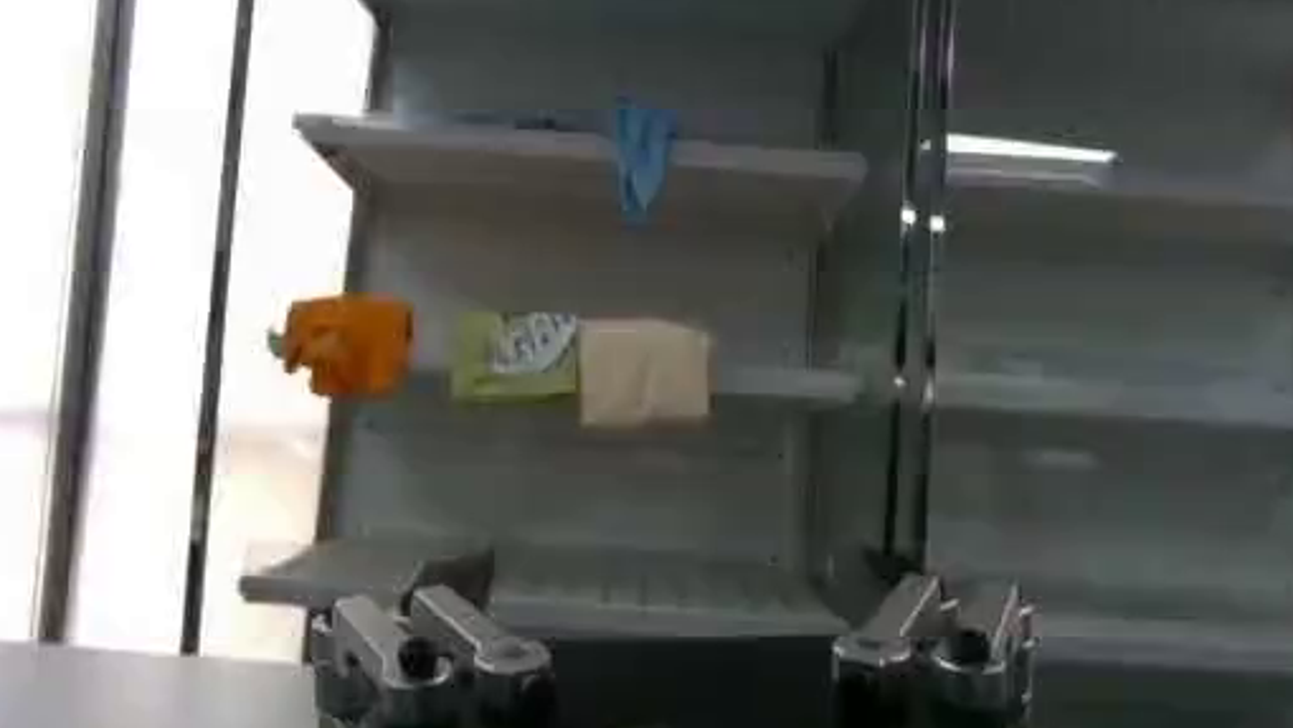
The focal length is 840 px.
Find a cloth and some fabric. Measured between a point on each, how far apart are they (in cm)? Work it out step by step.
Cloth: pixel (645, 358), depth ≈ 124.1 cm
Fabric: pixel (515, 361), depth ≈ 123.5 cm
Difference in the image plane ≈ 19.0 cm
Depth difference = 124.1 - 123.5 = 0.6 cm
Distance = sqrt(difference in the image plane^2 + depth difference^2) = sqrt(19.0^2 + 0.6^2) = 19.0 cm
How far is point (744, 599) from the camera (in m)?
1.301
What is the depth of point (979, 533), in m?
1.580
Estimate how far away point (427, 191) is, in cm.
153.6
